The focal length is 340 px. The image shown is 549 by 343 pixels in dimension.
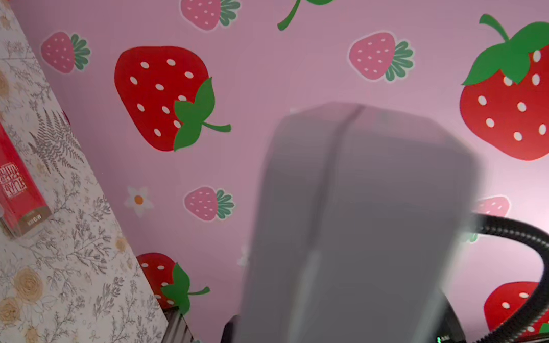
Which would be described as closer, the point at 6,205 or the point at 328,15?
the point at 6,205

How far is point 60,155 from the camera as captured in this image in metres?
0.493

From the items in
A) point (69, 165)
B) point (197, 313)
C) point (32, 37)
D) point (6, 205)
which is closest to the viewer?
point (6, 205)

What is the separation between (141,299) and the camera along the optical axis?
574mm

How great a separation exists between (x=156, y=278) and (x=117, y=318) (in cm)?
20.0

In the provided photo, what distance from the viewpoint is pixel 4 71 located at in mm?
439

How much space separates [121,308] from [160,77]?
1.237 feet

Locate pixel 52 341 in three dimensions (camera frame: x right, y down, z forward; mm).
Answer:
(-266, 190, 352)

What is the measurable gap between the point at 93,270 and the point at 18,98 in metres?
0.259

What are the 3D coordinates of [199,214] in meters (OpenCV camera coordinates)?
(-0.151, 0.081, 0.655)

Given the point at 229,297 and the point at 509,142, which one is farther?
the point at 229,297

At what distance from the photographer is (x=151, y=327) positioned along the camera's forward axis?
57.5cm

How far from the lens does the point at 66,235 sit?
441 mm

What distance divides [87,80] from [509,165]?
738mm

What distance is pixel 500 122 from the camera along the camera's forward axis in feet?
2.073

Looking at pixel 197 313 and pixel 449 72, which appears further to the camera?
pixel 197 313

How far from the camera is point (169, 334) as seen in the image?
61.9 centimetres

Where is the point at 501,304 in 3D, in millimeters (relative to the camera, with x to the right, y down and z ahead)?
(417, 241, 714)

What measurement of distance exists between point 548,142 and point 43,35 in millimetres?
861

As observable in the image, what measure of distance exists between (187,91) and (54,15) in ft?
0.872

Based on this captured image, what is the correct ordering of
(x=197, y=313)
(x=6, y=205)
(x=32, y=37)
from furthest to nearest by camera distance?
1. (x=197, y=313)
2. (x=32, y=37)
3. (x=6, y=205)

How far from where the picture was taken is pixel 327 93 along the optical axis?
61.5 cm

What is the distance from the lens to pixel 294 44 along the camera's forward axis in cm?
59.7
